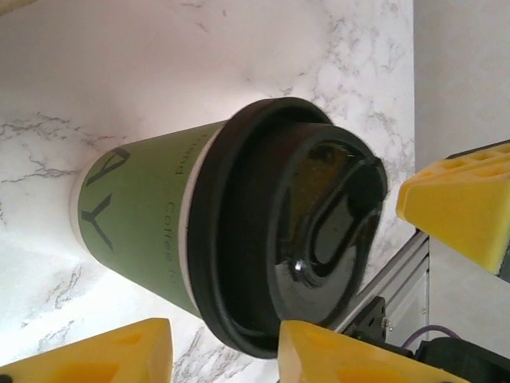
> sideways and vertical correction to aim the gripper at the black lid @ (x=289, y=193), in centimeters? Just the number. Use signs: + is right and up.
1.7, 2.4
> Report the distance the black lid @ (x=289, y=193) lies ahead of the fingertips along the gripper's heading. [centimeters] Just the number.
3.2
